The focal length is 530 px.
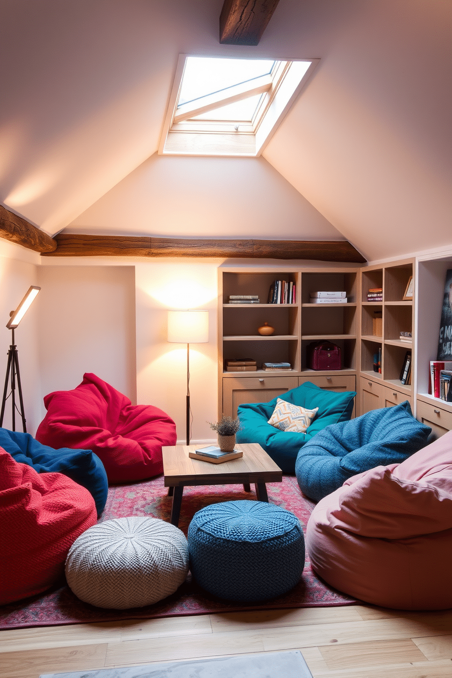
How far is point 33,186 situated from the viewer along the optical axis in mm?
3461

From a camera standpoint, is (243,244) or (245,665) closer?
(245,665)

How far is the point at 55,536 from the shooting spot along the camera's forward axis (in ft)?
8.57

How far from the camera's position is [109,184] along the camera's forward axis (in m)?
4.85

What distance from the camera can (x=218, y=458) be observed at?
3486 millimetres

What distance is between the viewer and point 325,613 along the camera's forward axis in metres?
2.42

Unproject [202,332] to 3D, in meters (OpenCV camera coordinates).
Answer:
(-0.22, -0.06, 4.97)

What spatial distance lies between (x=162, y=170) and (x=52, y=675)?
4.04 m

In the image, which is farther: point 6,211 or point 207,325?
point 207,325

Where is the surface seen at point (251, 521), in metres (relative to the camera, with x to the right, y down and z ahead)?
(0.13, 0.92, 2.66)

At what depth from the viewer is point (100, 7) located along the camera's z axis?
2.16 meters

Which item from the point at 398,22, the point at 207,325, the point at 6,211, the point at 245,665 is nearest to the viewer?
the point at 245,665

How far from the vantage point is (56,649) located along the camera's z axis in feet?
7.08

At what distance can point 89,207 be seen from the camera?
5074 millimetres

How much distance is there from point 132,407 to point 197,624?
275 centimetres

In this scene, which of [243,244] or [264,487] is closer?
[264,487]

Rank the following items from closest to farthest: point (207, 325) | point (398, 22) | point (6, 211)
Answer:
1. point (398, 22)
2. point (6, 211)
3. point (207, 325)

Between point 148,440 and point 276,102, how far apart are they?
9.30ft

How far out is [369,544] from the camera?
2.48 m

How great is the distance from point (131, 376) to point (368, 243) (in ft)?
9.10

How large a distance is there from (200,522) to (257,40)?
7.99 ft

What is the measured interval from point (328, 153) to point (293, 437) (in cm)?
225

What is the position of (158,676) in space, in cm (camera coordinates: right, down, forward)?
(-26, 128, 200)
